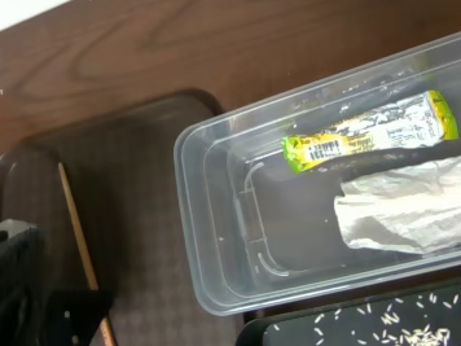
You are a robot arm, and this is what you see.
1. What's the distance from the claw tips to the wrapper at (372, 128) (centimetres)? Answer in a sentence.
The distance separating the wrapper at (372, 128) from the fingertips is 25.8 centimetres.
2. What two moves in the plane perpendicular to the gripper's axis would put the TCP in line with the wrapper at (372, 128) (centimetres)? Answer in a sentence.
The sideways and vertical offset from the gripper's axis to the wrapper at (372, 128) is 9.3 centimetres to the right and 7.9 centimetres down.
